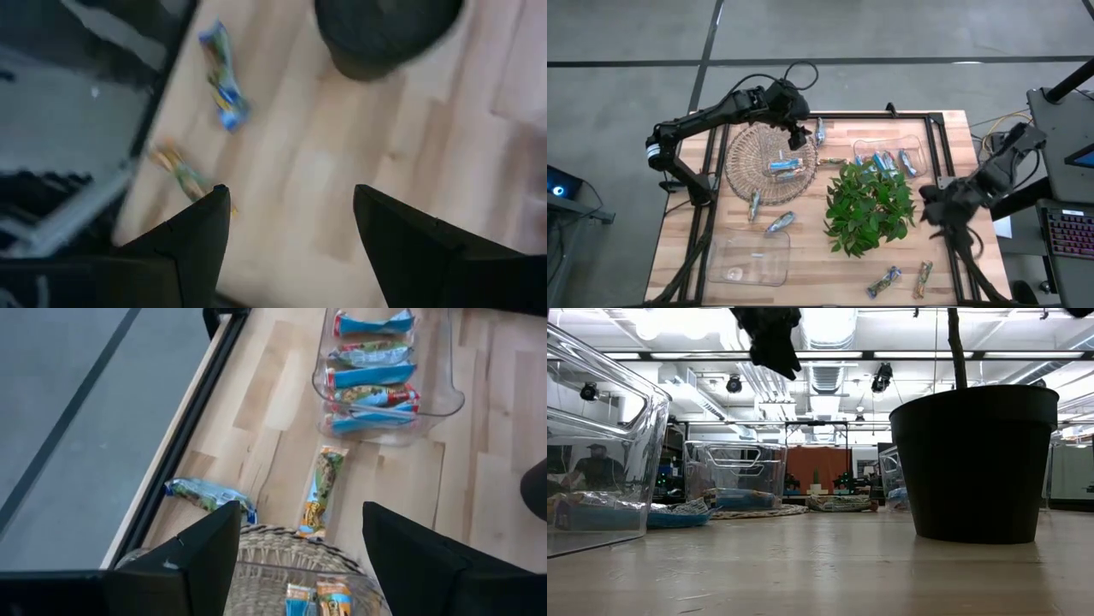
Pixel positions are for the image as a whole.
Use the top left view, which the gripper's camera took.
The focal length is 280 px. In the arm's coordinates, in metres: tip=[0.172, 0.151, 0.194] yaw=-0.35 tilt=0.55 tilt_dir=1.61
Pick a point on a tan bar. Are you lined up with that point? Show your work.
Tan bar: at (178, 171)
Where the gripper would land: (323, 194)
Error right in the image ≈ -0.169 m
Error up in the image ≈ 0.027 m
Image right, in the arm's axes = (cos(yaw), sin(yaw)) = (cos(-0.35), sin(-0.35)) = (0.939, -0.343)
Image up, in the arm's axes = (-sin(yaw), cos(yaw)) = (0.343, 0.939)
Move = error right · image right + error up · image up = -0.169 · (0.939, -0.343) + 0.027 · (0.343, 0.939) = (-0.149, 0.083) m
New position = tip + move = (0.172, 0.151) + (-0.149, 0.083) = (0.023, 0.234) m
Distance to move = √((-0.149)² + 0.083²) = 0.171 m
Lined up (within 0.02 m)? 0.171 ≥ 0.02, so no
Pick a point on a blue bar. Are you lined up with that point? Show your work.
Blue bar: at (220, 77)
Where the gripper would land: (323, 194)
Error right in the image ≈ -0.111 m
Error up in the image ≈ 0.133 m
Image right, in the arm's axes = (cos(yaw), sin(yaw)) = (cos(-0.35), sin(-0.35)) = (0.939, -0.343)
Image up, in the arm's axes = (-sin(yaw), cos(yaw)) = (0.343, 0.939)
Move = error right · image right + error up · image up = -0.111 · (0.939, -0.343) + 0.133 · (0.343, 0.939) = (-0.059, 0.163) m
New position = tip + move = (0.172, 0.151) + (-0.059, 0.163) = (0.113, 0.314) m
Distance to move = √((-0.059)² + 0.163²) = 0.173 m
Lined up (within 0.02 m)? 0.173 ≥ 0.02, so no
